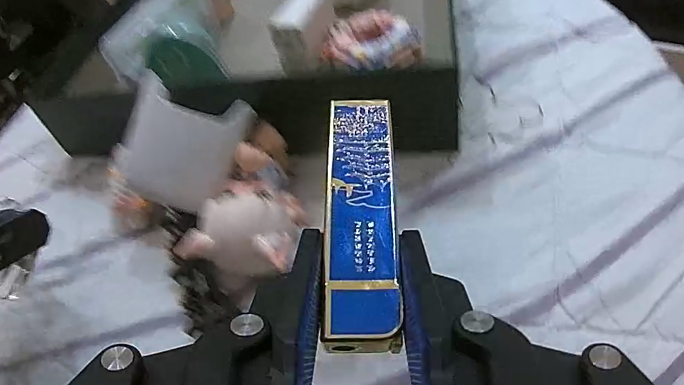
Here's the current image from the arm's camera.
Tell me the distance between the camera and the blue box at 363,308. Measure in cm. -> approximately 9.3 centimeters
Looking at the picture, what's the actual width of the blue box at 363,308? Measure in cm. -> approximately 1.8 centimeters
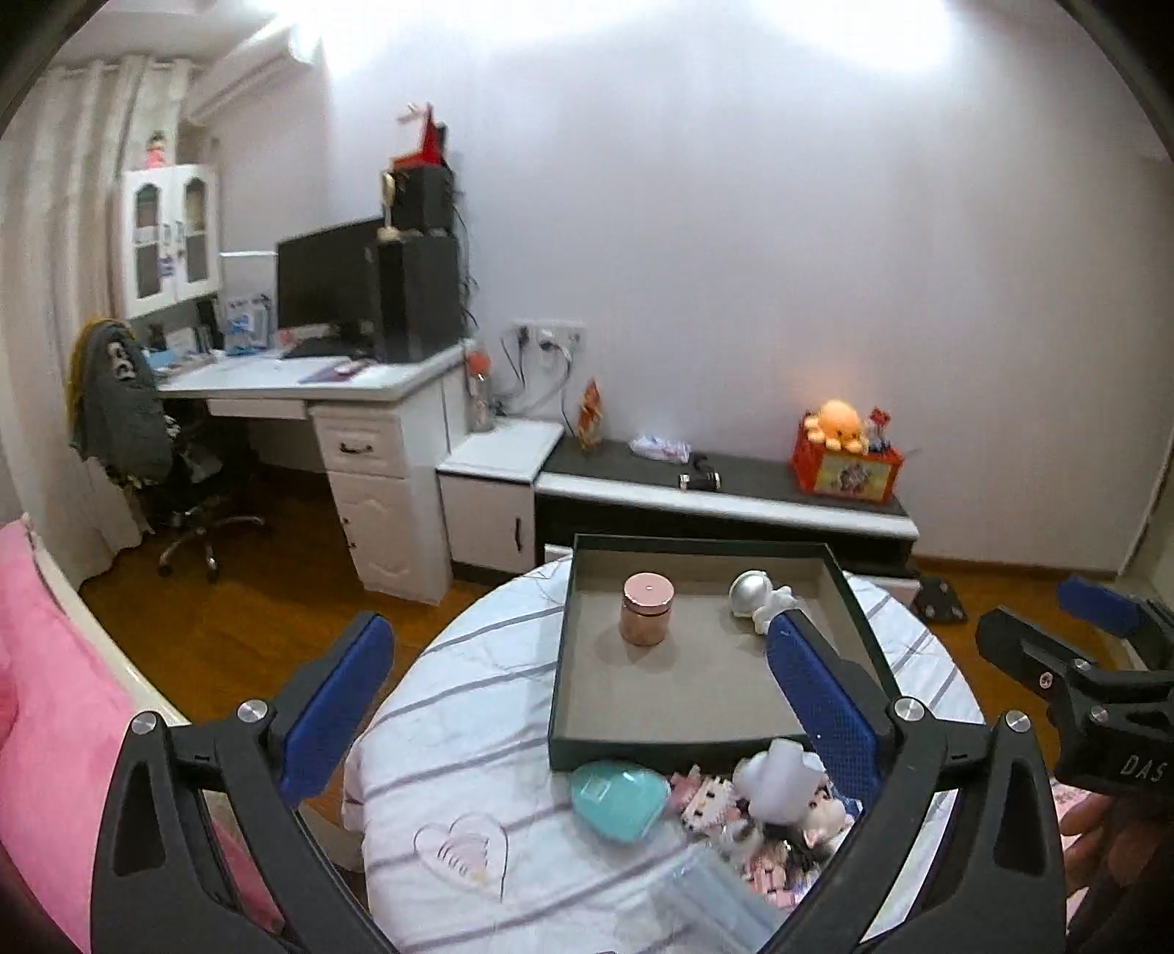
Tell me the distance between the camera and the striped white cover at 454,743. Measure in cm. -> approximately 29.8 centimeters
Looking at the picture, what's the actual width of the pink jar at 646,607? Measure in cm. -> approximately 4.3 centimeters
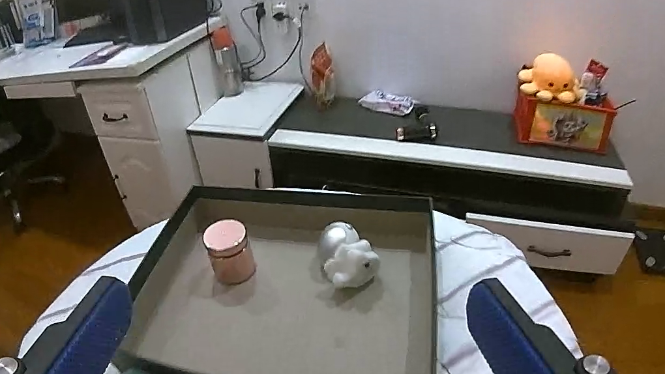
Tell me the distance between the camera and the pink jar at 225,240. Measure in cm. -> approximately 39.1 centimeters
